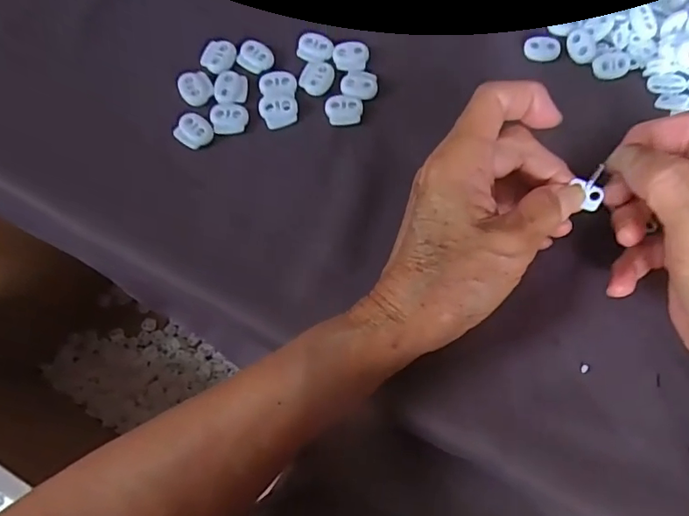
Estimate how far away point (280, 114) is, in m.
0.319
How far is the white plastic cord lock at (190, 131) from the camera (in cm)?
31.9
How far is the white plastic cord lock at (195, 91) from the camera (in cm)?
32.4
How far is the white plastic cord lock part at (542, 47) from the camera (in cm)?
33.6
